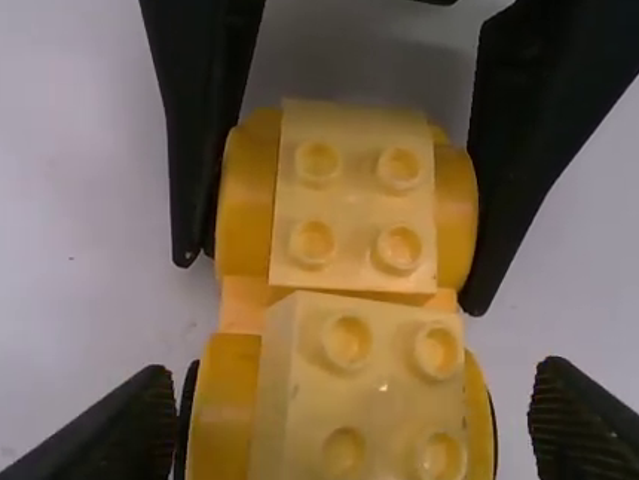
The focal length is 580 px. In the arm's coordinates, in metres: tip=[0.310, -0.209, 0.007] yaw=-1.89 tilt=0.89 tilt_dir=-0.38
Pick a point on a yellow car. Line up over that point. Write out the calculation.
Yellow car: pixel (388, 476)
Spot straight below the gripper: (356, 394)
Gap right in the image ≈ 0.005 m
Gap up in the image ≈ -0.013 m
Image right, in the arm's axes = (cos(yaw), sin(yaw)) = (cos(-1.89), sin(-1.89)) = (-0.314, -0.949)
Image up, in the arm's axes = (-sin(yaw), cos(yaw)) = (0.949, -0.314)
Move = gap right · image right + gap up · image up = 0.005 · (-0.314, -0.949) + (-0.013) · (0.949, -0.314) = (-0.014, -0.001) m
New position = tip + move = (0.310, -0.209) + (-0.014, -0.001) = (0.296, -0.210) m
Distance to move = √((-0.014)² + (-0.001)²) = 0.014 m
Already lined up (within 0.02 m)? 0.014 < 0.02, so yes
